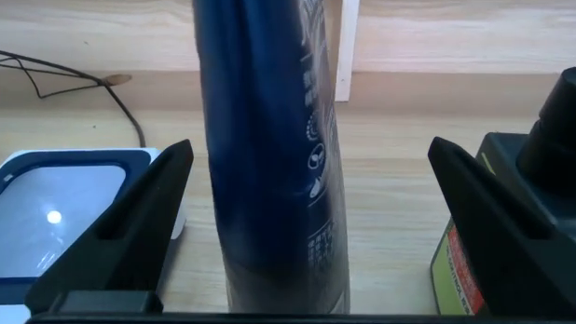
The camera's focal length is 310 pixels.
Operator: Point to a dark container.
Robot: (543, 161)
Operator: Looking at this photo, what's the depth of the spot at pixel (463, 266) in cm?
Robot: 14.1 cm
